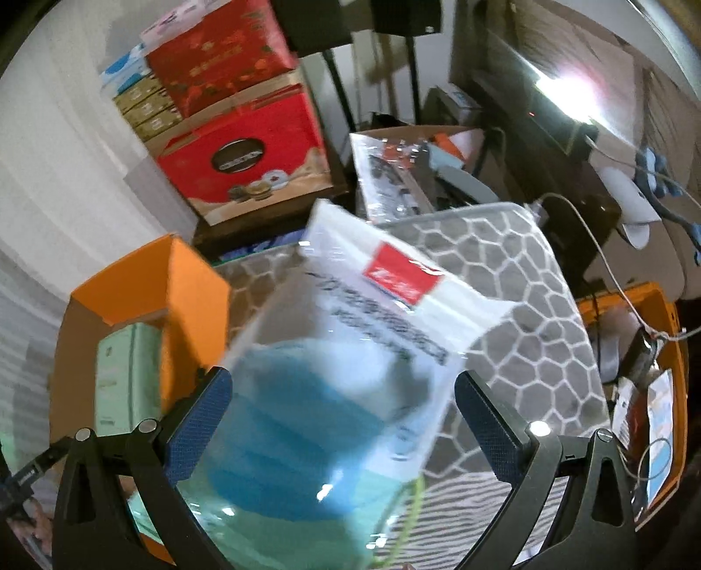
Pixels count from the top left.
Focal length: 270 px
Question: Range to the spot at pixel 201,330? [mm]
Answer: 197 millimeters

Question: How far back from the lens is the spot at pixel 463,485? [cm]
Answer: 14.7 centimeters

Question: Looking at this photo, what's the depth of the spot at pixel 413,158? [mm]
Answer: 542 millimeters

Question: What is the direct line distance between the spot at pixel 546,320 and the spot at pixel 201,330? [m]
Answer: 0.297 meters

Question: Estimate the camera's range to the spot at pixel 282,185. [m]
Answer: 0.558 meters

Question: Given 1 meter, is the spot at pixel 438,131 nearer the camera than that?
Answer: yes

